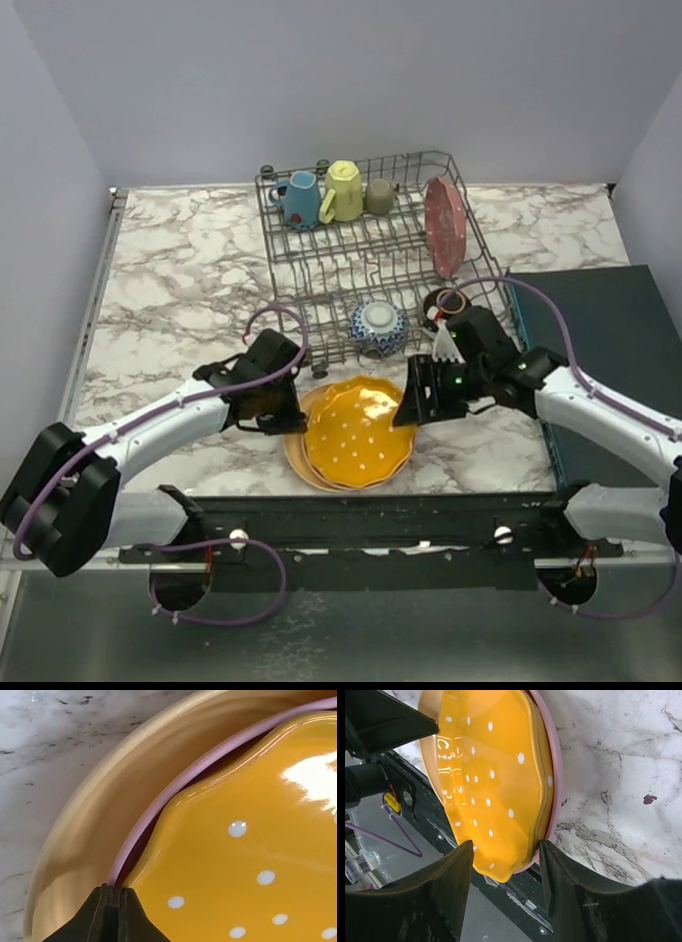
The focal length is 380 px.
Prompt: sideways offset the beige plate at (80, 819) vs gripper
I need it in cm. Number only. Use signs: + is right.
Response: -1.3

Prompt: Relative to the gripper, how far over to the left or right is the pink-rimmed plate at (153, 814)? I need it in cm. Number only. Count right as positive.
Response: 1.5

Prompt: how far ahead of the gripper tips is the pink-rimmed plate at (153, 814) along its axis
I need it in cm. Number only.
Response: 1.7

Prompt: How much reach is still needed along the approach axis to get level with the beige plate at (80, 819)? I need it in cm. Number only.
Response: 1.9

